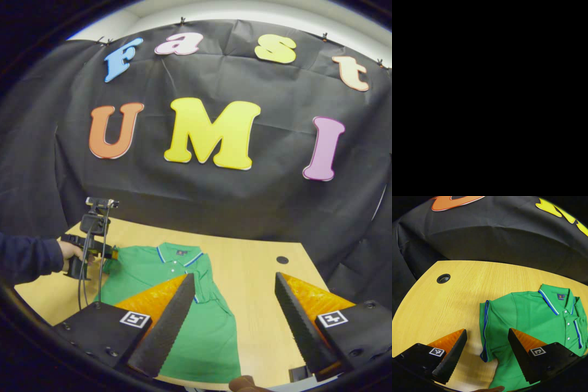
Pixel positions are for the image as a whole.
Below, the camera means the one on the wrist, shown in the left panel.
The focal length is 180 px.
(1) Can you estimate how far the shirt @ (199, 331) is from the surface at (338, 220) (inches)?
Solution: 31.1
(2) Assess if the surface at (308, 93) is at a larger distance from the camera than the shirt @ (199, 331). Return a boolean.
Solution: True
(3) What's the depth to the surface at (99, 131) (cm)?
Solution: 72.5
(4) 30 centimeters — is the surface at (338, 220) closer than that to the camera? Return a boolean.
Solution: False
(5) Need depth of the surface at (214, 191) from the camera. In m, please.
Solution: 0.711
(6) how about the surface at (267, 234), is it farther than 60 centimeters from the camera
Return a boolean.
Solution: True
